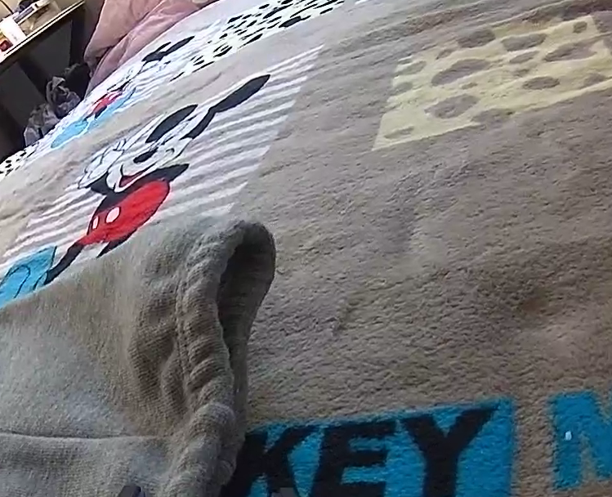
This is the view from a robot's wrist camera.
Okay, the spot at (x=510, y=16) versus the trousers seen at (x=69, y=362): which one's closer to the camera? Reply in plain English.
The trousers seen at (x=69, y=362) sits closer.

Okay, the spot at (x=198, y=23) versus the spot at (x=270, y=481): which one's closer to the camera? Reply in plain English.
The spot at (x=270, y=481) sits closer.

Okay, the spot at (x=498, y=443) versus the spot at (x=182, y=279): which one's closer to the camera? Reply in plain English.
The spot at (x=498, y=443) sits closer.

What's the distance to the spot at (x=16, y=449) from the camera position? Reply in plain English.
I'd say 8.8 in.

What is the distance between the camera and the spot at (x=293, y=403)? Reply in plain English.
Roughly 7.9 in.

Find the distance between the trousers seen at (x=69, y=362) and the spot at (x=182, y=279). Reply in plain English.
~3.6 in

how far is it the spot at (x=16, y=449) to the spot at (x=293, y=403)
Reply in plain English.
I get 4.8 in.

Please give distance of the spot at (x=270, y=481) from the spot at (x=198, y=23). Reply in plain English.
It comes to 44.0 in.

